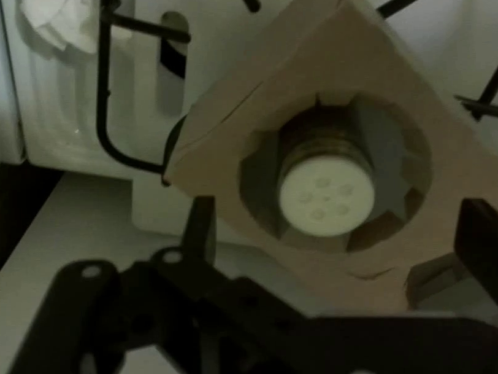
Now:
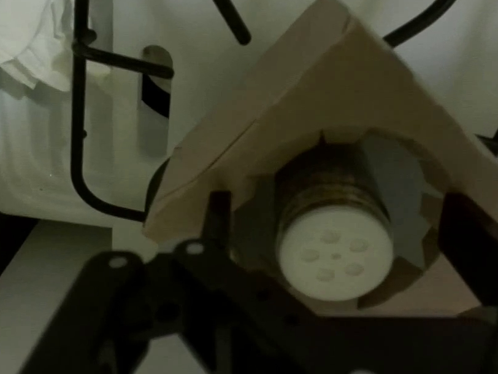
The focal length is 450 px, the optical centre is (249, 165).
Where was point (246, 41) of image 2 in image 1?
[256, 9]
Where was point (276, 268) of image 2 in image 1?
[277, 209]
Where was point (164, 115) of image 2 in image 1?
[181, 76]
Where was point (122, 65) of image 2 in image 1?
[143, 30]
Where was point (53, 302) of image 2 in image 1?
[79, 244]
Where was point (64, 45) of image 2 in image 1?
[91, 10]
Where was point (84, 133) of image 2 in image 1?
[108, 92]
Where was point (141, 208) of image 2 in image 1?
[159, 161]
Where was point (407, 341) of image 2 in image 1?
on the gripper
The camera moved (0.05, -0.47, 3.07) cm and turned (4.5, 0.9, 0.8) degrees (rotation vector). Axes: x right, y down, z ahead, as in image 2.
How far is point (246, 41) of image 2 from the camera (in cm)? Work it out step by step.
Same point in image 1: (256, 9)
Lens distortion: small
Without the rotation = (256, 9) rotated by (-4.5, -0.9, -0.8) degrees = (247, 48)
Parallax in y = 48 - 41 = 7 px, too small to triangulate
Estimated depth ~ 21.1 cm
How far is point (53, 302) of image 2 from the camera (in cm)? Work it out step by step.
Same point in image 1: (79, 244)
Lens distortion: small
Without the rotation = (79, 244) rotated by (-4.5, -0.9, -0.8) degrees = (69, 284)
Parallax in y = 284 - 302 = -18 px
Pixels from centre = 284 - 165 = 119 px
Depth = (focal length * move down - pixels from centre * move ahead) / parallax = (450 * (-0.47) - 119 * 3.07) / (-18) = (-211.5 - 365.33) / (-18) = -576.83 / (-18) = 32.0 cm
